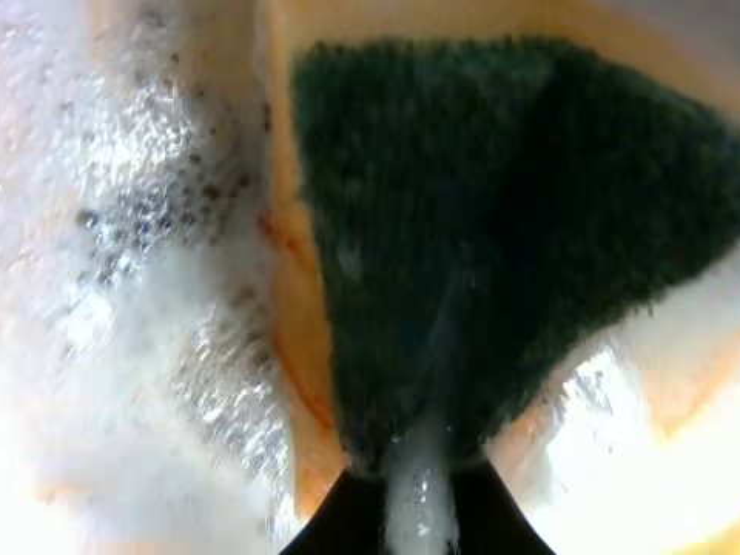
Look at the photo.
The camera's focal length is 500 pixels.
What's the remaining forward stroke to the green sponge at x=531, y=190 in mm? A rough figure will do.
8
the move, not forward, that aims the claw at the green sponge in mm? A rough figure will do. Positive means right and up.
(19, 50)
